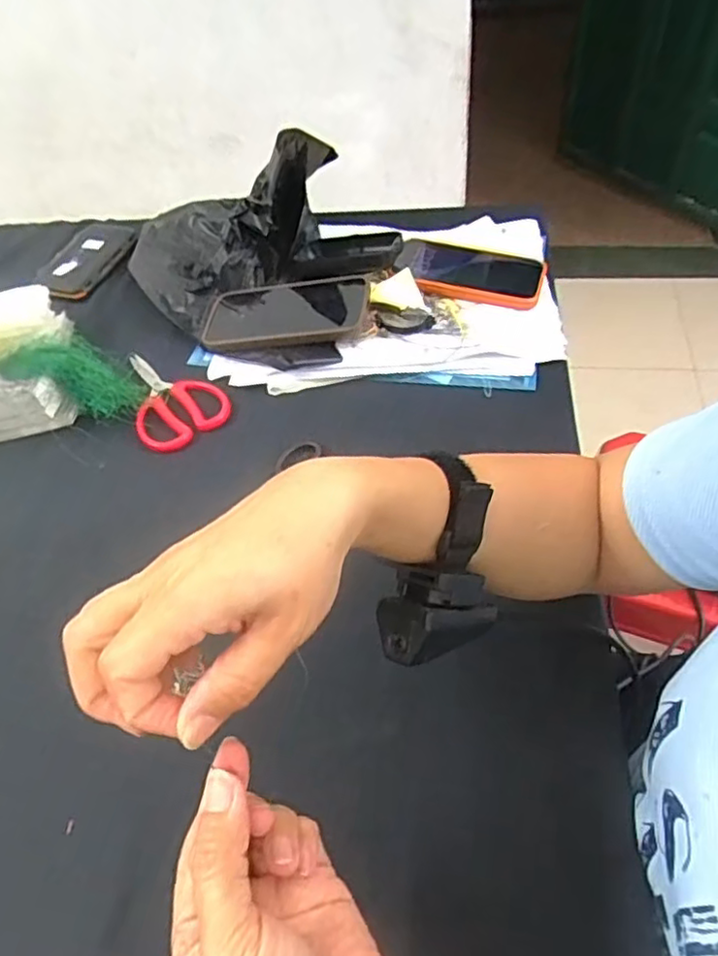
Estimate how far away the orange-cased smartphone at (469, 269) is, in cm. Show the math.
Edges: (395, 262), (541, 289)
Physical size parallel to the image plane ~ 15.1 cm
Apparent size = sqrt((541 - 395)**2 + (289 - 262)**2) = 148 px
Focal length ~ 650 px
Depth = focal length * physical size / apparent size = 650 * 15.1 / 148 = 66.3 cm
